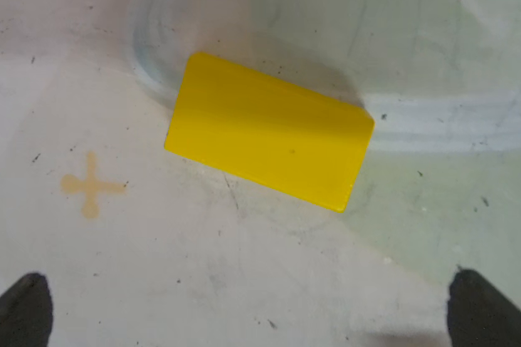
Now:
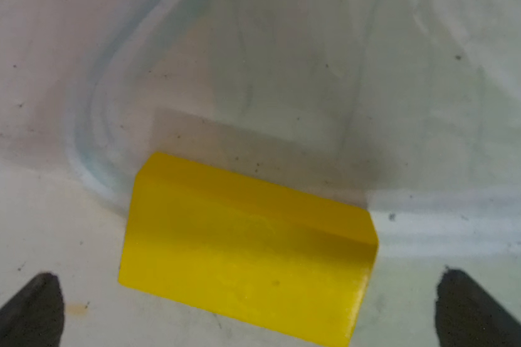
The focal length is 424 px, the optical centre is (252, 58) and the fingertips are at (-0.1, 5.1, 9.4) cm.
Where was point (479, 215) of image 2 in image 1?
[451, 118]
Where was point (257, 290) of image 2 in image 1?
[276, 158]
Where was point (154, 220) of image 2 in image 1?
[200, 95]
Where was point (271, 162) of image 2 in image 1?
[291, 66]
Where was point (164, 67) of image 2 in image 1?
out of view
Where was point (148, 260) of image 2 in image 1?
[190, 130]
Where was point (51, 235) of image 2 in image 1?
[102, 120]
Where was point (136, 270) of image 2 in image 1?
[179, 138]
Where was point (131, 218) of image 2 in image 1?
[177, 102]
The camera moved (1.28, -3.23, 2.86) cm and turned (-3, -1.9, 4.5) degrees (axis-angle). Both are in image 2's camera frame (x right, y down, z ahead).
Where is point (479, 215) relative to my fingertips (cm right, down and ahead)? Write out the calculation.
In image 1: (451, 118)
Lens distortion: small
With the camera's turn undone = (451, 118) rotated by (3, 1.9, -4.5) degrees = (471, 80)
Disparity in y = 80 − 215 = -135 px
Pixels from centre = 80 − 58 = 22 px
Depth = (focal length × move down − pixels from centre × move ahead) ÷ disparity = (424 × (-3.23) − 22 × 2.86) ÷ (-135) = (-1369.52 − 62.92) ÷ (-135) = -1432.44 ÷ (-135) = 10.6 cm
Right of the camera ≈ 5.7 cm
Down from the camera ≈ 3.7 cm
Offset = (right, down, depth) − fingertips = (5.7, 3.7, 10.6) − (-0.1, 5.1, 9.4) = (5.8, -1.4, 1.2) cm
Between the fingers? no
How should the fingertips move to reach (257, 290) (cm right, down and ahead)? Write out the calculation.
In image 1: (276, 158)
Lens distortion: small
With the camera's turn undone = (276, 158) rotated by (3, 1.9, -4.5) degrees = (297, 132)
Disparity in y = 132 − 290 = -158 px
Pixels from centre = 132 − 58 = 74 px
Depth = (focal length × move down − pixels from centre × move ahead) ÷ disparity = (424 × (-3.23) − 74 × 2.86) ÷ (-158) = (-1369.52 − 211.64) ÷ (-158) = -1581.16 ÷ (-158) = 10.0 cm
Right of the camera ≈ 0.1 cm
Down from the camera ≈ 5.1 cm
Offset = (right, down, depth) − fingertips = (0.1, 5.1, 10.0) − (-0.1, 5.1, 9.4) = (0.2, 0.0, 0.6) cm
Between the fingers? maybe
